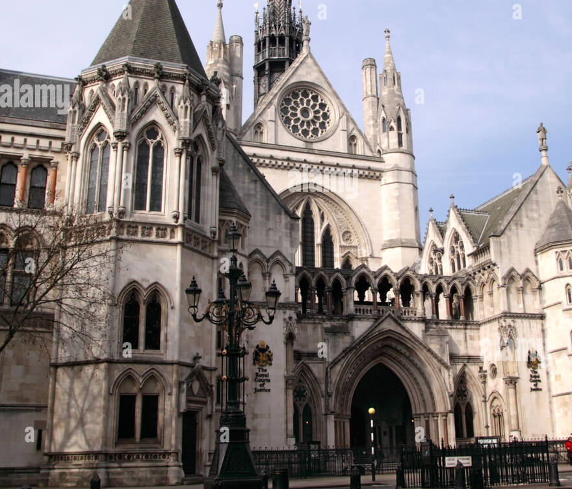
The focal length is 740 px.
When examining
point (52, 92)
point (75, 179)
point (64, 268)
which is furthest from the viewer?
point (52, 92)

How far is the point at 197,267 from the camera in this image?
27.3 m

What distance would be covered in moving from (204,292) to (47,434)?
6.99m

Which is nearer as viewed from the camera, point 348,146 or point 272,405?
point 272,405

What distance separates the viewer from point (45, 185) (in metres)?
29.6

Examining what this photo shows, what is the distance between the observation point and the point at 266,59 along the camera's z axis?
65.8 metres

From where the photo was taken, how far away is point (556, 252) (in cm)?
3744

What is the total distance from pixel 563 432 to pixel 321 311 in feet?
43.7

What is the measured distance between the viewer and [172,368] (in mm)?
25175

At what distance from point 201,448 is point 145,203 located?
29.0 feet

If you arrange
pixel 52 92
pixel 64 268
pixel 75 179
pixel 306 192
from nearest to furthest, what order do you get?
pixel 64 268
pixel 75 179
pixel 52 92
pixel 306 192

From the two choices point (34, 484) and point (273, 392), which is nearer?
point (34, 484)

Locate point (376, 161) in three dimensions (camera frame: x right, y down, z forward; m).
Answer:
(5.72, -5.27, 46.65)

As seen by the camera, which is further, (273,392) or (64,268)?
(273,392)

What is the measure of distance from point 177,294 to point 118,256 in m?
2.35

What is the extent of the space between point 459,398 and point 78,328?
2167cm

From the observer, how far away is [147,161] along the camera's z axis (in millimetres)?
26804

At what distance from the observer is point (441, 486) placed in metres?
19.3

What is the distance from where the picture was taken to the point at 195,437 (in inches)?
1046

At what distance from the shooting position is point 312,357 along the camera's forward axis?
3512 cm

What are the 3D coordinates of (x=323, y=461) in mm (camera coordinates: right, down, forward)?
(1446, 8303, 28728)

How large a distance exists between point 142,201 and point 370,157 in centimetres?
2315

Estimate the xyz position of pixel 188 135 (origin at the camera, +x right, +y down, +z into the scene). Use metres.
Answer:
(-3.54, -3.98, 27.06)
